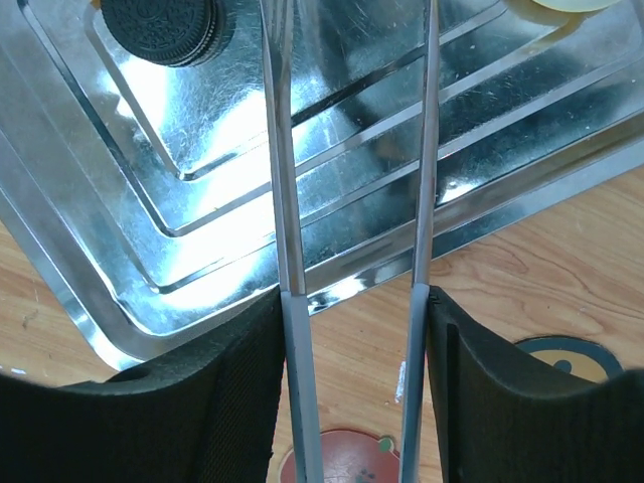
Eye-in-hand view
How far is the steel tray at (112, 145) from where the fingertips are?
Answer: 15.2 cm
How far is the fingertip position from the red coaster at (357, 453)?
Answer: 14.2 cm
